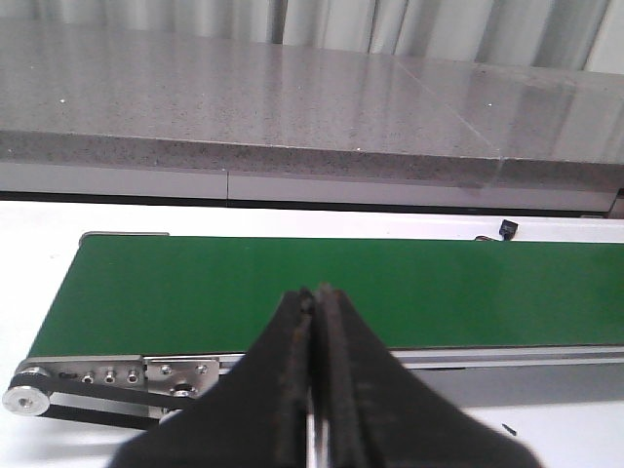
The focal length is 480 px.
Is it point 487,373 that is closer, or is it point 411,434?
point 411,434

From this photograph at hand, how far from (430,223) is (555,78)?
0.75m

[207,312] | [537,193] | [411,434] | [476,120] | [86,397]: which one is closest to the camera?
[411,434]

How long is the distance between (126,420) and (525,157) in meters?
0.59

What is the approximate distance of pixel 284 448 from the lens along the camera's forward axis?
0.192 ft

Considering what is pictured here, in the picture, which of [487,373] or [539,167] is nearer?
[487,373]

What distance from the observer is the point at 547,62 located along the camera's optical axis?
1.32m

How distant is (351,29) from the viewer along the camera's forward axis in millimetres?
1192

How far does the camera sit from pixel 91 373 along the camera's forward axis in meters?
0.33

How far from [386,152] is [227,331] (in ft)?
1.19

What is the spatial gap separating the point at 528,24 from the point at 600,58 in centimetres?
22.4

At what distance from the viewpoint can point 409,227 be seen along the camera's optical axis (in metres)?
0.66

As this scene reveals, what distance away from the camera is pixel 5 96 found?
65.3cm

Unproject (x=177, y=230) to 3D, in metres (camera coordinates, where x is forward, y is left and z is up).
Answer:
(0.593, 0.167, -0.023)

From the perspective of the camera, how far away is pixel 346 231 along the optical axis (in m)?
0.64

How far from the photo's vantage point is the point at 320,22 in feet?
3.90

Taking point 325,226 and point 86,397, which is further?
point 325,226

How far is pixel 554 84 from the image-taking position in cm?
112.4

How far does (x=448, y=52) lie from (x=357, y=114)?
0.65 meters

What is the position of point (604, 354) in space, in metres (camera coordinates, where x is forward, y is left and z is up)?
(0.401, -0.243, -0.118)

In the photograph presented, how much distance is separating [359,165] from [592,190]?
36.2cm

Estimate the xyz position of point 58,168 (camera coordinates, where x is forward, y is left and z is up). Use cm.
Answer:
(60.0, 31.6, 5.5)

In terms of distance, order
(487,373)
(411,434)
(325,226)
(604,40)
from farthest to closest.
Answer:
(604,40) > (325,226) > (487,373) > (411,434)
